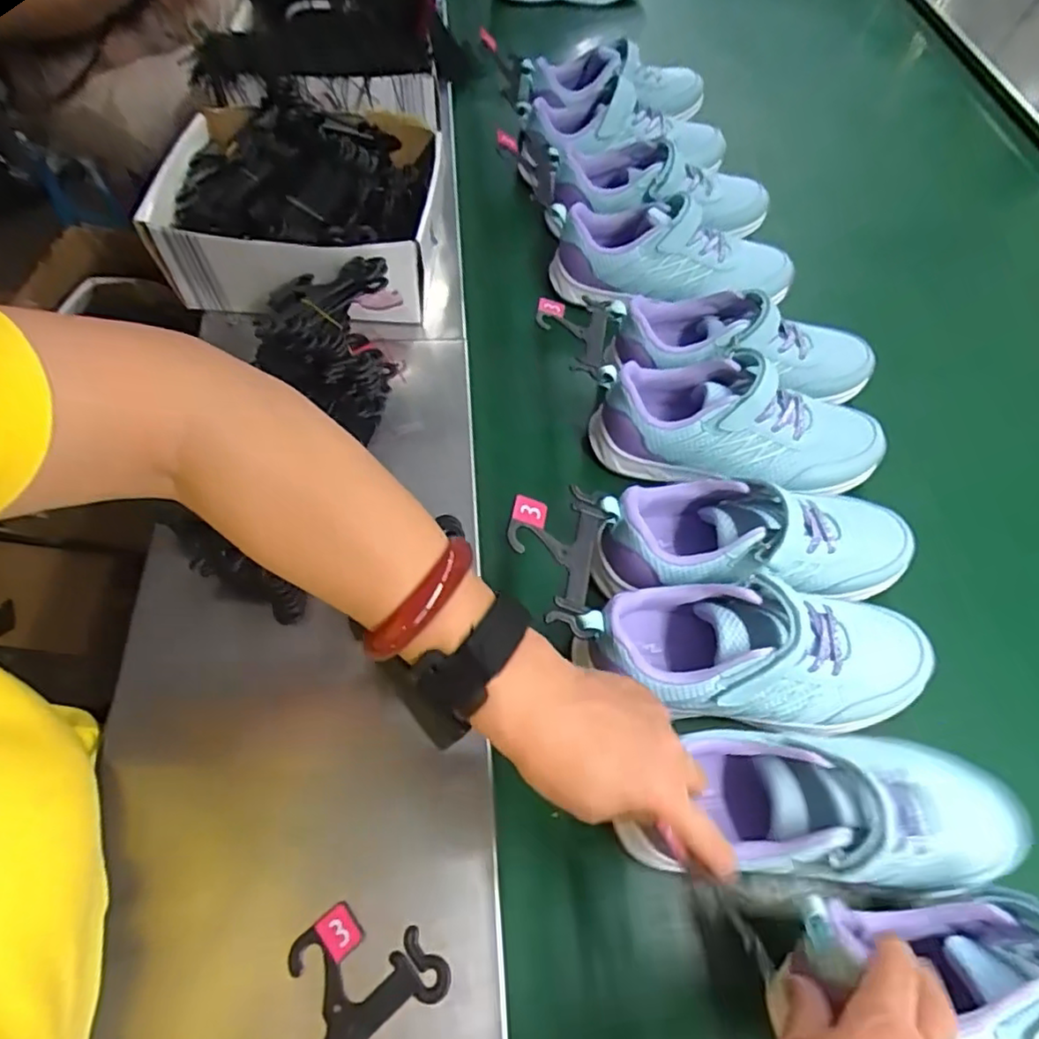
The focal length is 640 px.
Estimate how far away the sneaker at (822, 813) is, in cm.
37.5
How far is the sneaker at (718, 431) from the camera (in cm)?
52.7
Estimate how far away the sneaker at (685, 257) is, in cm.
62.9
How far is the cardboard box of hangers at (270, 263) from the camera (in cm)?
58.4
